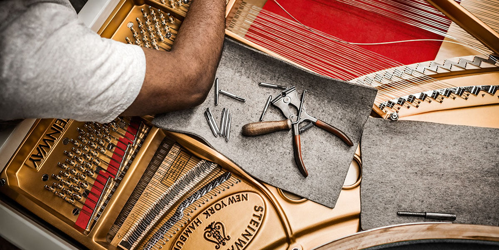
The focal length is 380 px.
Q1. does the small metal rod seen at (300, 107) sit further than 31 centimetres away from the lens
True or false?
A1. True.

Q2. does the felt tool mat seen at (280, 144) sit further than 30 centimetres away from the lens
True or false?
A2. True.

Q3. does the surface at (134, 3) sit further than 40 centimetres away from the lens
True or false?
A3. True.

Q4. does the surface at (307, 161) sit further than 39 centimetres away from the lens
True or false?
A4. True.

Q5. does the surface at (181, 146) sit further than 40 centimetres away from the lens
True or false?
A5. True.

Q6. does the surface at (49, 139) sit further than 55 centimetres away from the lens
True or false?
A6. True.

